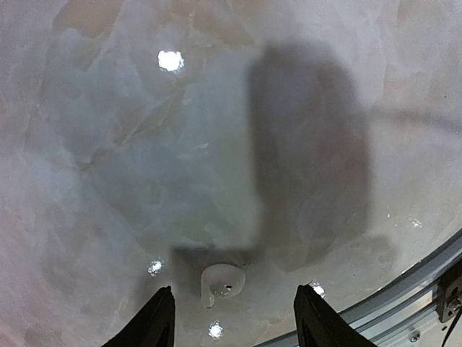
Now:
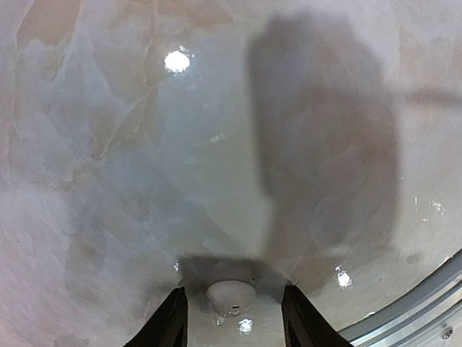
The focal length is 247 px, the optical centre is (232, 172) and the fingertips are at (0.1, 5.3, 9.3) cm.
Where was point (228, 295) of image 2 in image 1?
[221, 277]
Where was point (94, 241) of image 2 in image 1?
[101, 221]
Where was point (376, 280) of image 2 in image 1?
[350, 275]
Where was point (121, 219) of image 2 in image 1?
[132, 201]
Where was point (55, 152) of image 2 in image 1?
[77, 135]
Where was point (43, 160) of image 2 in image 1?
[64, 140]
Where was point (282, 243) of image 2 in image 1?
[272, 233]
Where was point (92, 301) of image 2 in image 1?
[87, 281]
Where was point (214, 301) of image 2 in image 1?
[207, 282]
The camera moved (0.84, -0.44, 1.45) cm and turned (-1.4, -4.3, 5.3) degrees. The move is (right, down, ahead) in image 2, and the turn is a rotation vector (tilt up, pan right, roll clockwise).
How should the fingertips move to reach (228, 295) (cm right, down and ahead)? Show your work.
Same point in image 1: (221, 277)
Lens distortion: too large to triangulate
Depth by eye ≈ 8.7 cm
Right of the camera ≈ -0.1 cm
Down from the camera ≈ 4.7 cm
Offset = (right, down, depth) - fingertips = (-0.1, 4.7, 8.7) - (0.1, 5.3, 9.3) = (-0.2, -0.6, -0.6) cm
Would closing now pinch that exact spot? yes
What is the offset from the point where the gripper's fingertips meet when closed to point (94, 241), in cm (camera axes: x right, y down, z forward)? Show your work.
Same point in image 1: (101, 221)
Lens distortion: too large to triangulate
Depth by eye ≈ 8.8 cm
Right of the camera ≈ -5.7 cm
Down from the camera ≈ 2.9 cm
Offset = (right, down, depth) - fingertips = (-5.7, 2.9, 8.8) - (0.1, 5.3, 9.3) = (-5.8, -2.4, -0.5) cm
Would closing now pinch that exact spot? no
